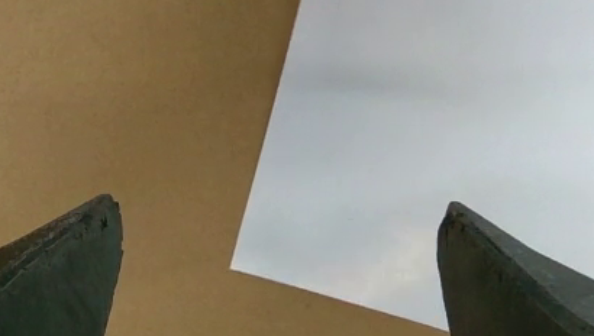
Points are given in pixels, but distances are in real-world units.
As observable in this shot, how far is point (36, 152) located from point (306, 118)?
0.116 meters

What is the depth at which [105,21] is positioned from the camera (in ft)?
0.824

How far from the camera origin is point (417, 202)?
0.309m

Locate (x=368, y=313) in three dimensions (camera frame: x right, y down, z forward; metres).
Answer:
(0.036, 0.073, 0.319)

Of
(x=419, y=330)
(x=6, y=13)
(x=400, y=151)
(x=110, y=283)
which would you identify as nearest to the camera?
(x=110, y=283)

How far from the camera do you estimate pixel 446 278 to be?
141 mm

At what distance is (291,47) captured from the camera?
276 millimetres

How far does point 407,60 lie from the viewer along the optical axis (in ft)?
0.958

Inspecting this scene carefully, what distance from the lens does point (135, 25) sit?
255mm

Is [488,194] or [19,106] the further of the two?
[488,194]

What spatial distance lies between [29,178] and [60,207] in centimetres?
1.7

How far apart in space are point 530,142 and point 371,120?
8.7 centimetres

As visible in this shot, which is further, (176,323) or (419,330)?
(419,330)

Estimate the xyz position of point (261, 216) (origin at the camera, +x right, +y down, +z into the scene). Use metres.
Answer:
(-0.016, 0.022, 0.291)

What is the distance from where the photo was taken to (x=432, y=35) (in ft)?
0.958

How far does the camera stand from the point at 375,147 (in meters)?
0.298

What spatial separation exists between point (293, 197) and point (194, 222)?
4.7 centimetres

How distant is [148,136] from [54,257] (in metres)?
0.163

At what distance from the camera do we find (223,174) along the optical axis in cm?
28.1

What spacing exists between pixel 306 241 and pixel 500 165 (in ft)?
0.346

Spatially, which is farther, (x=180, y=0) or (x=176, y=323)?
(x=176, y=323)

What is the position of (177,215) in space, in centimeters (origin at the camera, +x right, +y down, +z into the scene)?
(-5.3, 2.1, 28.0)

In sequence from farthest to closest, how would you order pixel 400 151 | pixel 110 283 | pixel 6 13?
pixel 400 151, pixel 6 13, pixel 110 283
